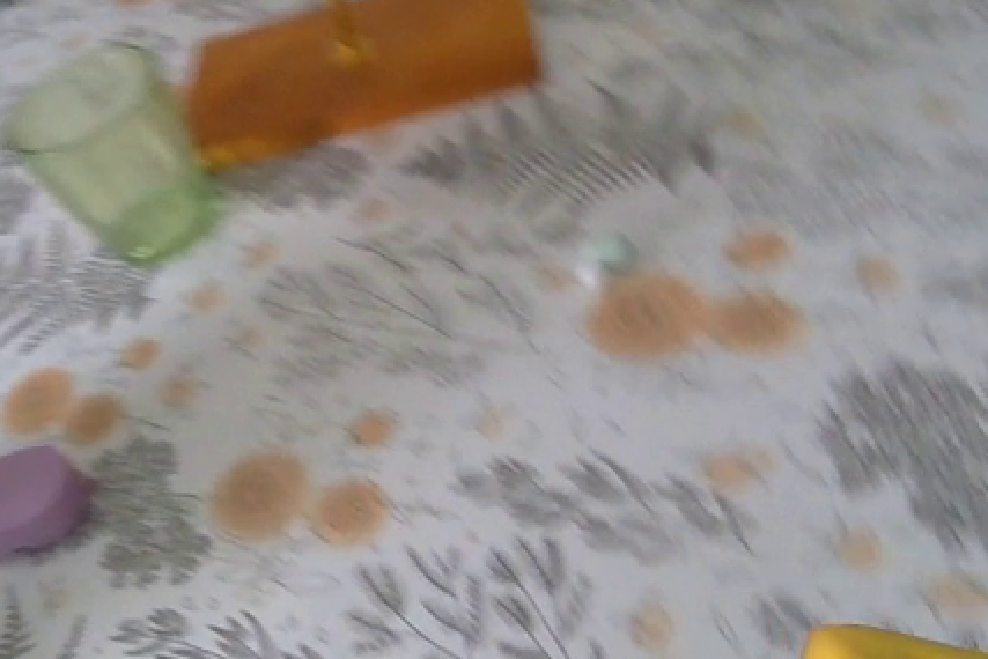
The estimated length of the green cup at (102, 137) is 11.0 cm.
In reality, the green cup at (102, 137) is 7.5 cm wide.
In this image, the depth of the green cup at (102, 137) is roughly 41.4 cm.
